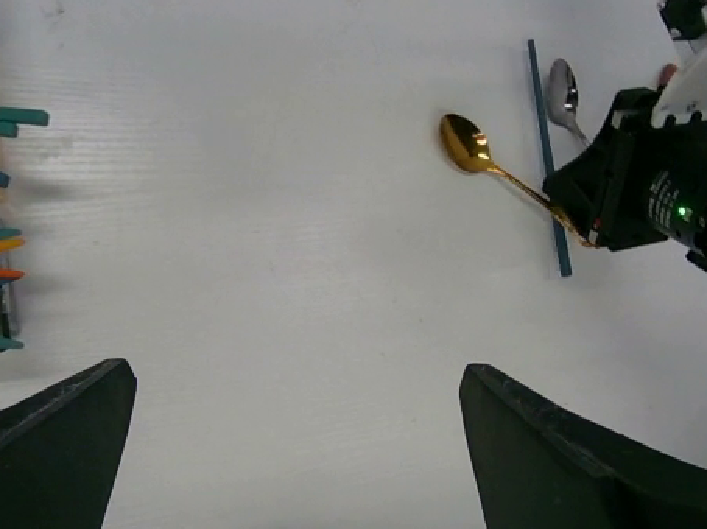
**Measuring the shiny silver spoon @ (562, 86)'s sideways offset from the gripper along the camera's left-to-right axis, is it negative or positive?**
positive

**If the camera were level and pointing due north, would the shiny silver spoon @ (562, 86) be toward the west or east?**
east

